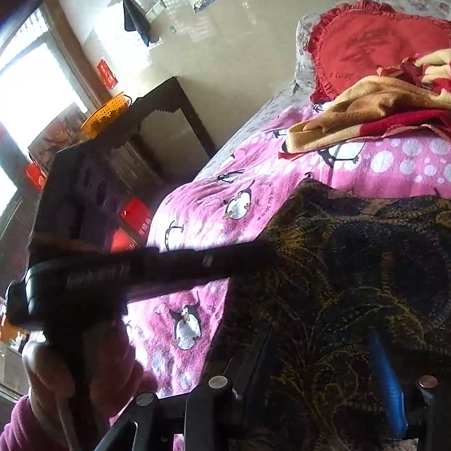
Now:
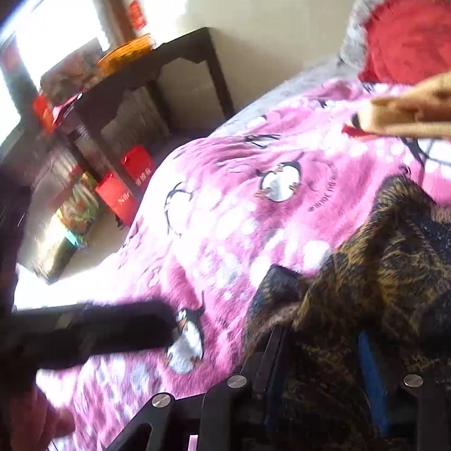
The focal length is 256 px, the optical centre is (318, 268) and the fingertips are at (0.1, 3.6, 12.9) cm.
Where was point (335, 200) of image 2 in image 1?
[273, 208]
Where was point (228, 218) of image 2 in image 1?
[207, 238]
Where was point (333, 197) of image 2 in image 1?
[271, 207]
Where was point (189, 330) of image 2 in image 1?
[190, 320]
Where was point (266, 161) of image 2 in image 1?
[231, 192]
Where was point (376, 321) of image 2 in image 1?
[293, 267]
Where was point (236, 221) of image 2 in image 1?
[212, 238]
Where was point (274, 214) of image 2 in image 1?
[236, 228]
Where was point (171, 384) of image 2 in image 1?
[180, 359]
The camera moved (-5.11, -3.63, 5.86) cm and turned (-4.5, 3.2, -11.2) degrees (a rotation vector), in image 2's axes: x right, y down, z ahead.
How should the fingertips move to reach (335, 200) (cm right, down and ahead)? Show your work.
Match in image 1: (273, 208)
Lens distortion: small
With the camera's turn undone = (273, 208) rotated by (4.5, -3.2, 11.2) degrees = (272, 176)
Disparity in x = 272 - 335 = -63 px
Pixels from centre = 272 - 318 = -46 px
Depth = (focal length * move right - pixels from centre * move ahead) / disparity = (256 * (-5.11) - (-46) * 5.86) / (-63) = (-1308.16 - (-269.56)) / (-63) = -1038.6 / (-63) = 16.5 cm
Right of the camera ≈ 1.2 cm
Down from the camera ≈ -4.5 cm
From the fingertips = (right, down, depth) - fingertips = (1.2, -4.5, 16.5) - (0.1, 3.6, 12.9) = (1.1, -8.1, 3.6) cm
Between the fingers? no
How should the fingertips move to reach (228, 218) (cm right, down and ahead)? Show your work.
Match in image 1: (207, 238)
Lens distortion: too large to triangulate
Depth by eye ≈ 17.5 cm
Right of the camera ≈ -6.5 cm
Down from the camera ≈ -3.6 cm
From the fingertips = (right, down, depth) - fingertips = (-6.5, -3.6, 17.5) - (0.1, 3.6, 12.9) = (-6.6, -7.2, 4.6) cm
Between the fingers? no
